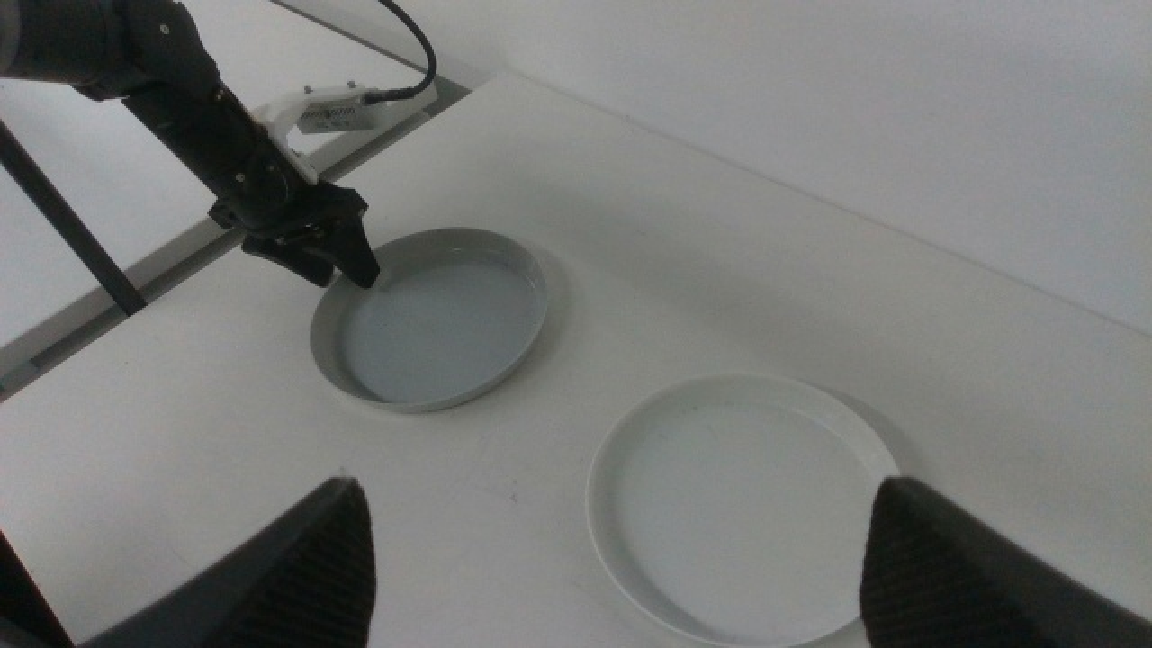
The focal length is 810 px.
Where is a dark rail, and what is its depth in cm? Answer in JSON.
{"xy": [72, 236], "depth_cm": 59.3}
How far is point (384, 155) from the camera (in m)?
0.788
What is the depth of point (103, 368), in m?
0.638
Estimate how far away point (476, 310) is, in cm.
62.7
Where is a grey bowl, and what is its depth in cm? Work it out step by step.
Pixel: (434, 321)
Opposite edges: (316, 363), (544, 280)
Size in pixels = √((544 − 316)² + (363 − 280)²) = 243 px
Actual size ≈ 18.1 cm
Depth = focal length × actual size / size in pixels = 810 × 18.1 / 243 = 60.3 cm
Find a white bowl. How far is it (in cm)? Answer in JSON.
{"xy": [747, 504], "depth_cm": 49.2}
